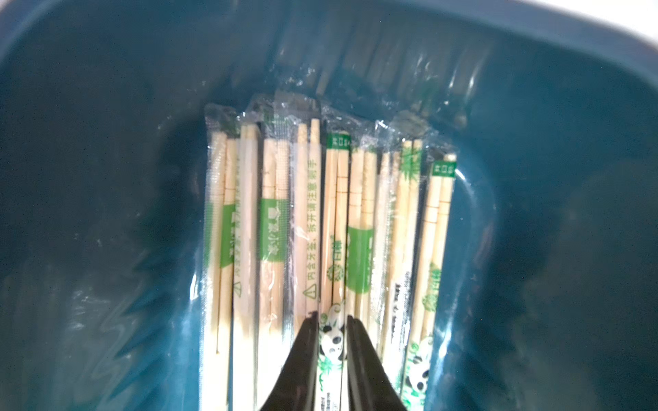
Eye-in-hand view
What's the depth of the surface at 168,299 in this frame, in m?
The depth is 0.107 m.
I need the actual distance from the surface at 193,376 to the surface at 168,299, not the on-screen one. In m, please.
They're about 0.041 m apart.
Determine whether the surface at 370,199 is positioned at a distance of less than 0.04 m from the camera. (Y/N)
N
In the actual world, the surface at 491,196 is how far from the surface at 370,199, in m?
Straight line: 0.055 m.
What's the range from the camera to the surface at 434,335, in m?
It's about 0.112 m away.
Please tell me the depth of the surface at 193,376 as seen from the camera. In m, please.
0.116 m, roughly.
